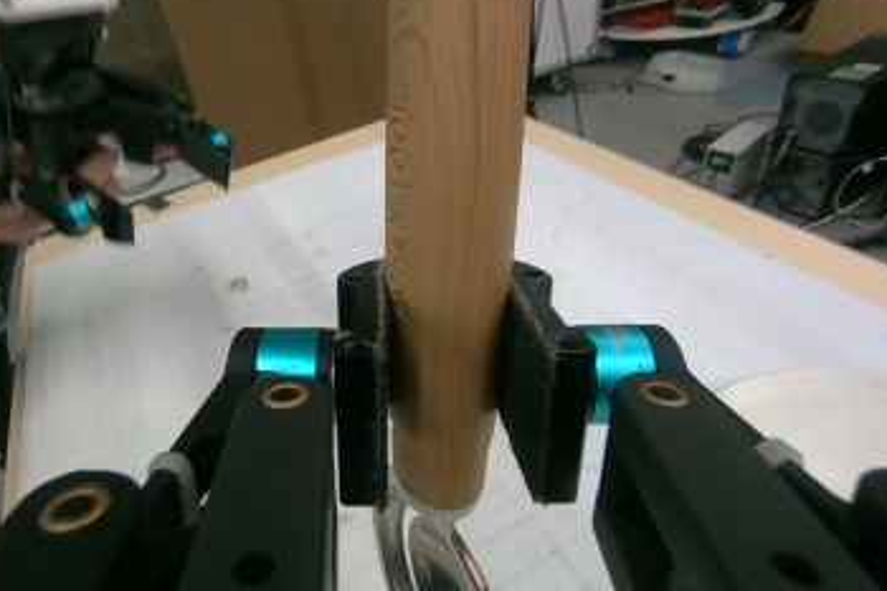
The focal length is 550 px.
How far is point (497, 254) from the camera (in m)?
0.088
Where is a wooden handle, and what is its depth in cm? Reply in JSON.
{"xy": [459, 24], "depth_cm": 7.6}
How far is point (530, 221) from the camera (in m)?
0.465
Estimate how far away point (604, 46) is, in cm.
261.9
